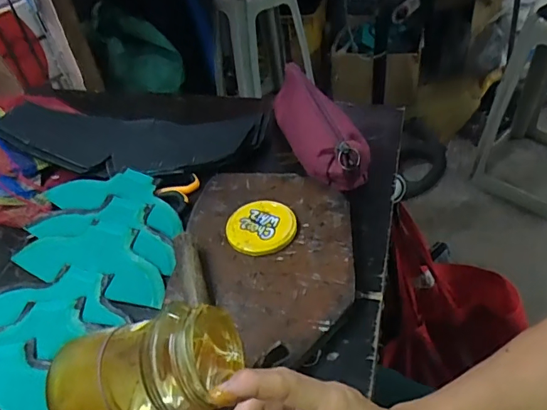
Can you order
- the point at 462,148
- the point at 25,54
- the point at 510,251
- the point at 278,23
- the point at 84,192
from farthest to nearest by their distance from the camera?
the point at 25,54 > the point at 278,23 > the point at 462,148 > the point at 510,251 > the point at 84,192

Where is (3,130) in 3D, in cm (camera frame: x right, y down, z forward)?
(-35.9, -10.0, 63.2)

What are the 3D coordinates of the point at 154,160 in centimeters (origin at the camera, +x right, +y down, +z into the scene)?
(-14.9, -5.5, 59.2)

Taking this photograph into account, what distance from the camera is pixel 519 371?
1.123 ft

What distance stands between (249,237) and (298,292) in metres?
0.080

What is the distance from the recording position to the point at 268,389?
27.5 cm

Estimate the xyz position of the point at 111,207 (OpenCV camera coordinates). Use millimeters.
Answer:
(-189, 3, 555)

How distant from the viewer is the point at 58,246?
527mm

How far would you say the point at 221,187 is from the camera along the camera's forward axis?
553 millimetres

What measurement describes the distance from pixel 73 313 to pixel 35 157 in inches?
10.26

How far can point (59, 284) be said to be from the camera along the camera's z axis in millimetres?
489

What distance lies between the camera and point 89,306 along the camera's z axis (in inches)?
18.23

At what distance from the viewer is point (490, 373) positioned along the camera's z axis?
345 mm

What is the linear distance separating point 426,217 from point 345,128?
935 mm

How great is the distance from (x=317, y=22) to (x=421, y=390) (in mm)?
1929

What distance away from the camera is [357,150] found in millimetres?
517

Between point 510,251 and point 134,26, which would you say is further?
point 134,26

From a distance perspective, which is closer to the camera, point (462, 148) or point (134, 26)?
point (462, 148)

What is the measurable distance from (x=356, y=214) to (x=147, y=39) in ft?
5.951

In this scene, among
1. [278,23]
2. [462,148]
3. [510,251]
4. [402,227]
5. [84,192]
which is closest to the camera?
[84,192]

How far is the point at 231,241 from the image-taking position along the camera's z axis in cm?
48.1

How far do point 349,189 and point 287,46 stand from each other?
1729mm

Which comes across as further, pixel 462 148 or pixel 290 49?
pixel 290 49
